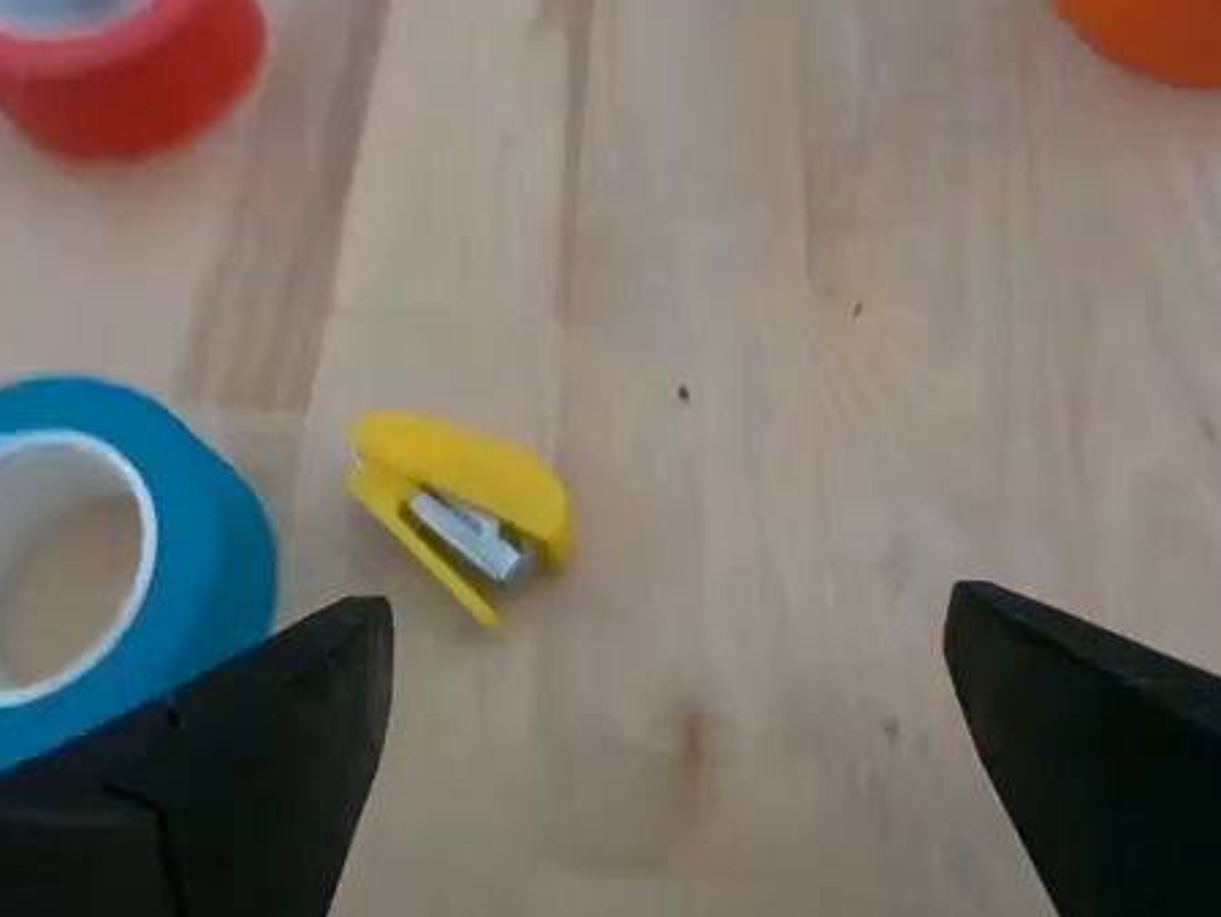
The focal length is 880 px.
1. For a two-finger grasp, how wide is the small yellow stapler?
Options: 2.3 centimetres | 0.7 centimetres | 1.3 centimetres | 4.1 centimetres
2.3 centimetres
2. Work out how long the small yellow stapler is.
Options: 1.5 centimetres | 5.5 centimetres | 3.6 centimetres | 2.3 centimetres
3.6 centimetres
